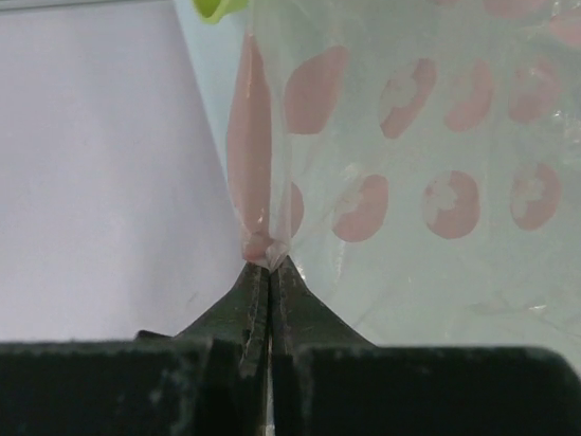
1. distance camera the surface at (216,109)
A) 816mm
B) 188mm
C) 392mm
A
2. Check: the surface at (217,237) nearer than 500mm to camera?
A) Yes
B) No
B
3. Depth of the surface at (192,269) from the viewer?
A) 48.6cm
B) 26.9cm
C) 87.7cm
C
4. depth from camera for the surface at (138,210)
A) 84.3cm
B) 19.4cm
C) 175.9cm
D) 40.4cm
A
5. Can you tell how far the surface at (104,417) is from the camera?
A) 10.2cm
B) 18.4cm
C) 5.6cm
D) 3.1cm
D
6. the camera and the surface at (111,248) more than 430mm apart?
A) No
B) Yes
B
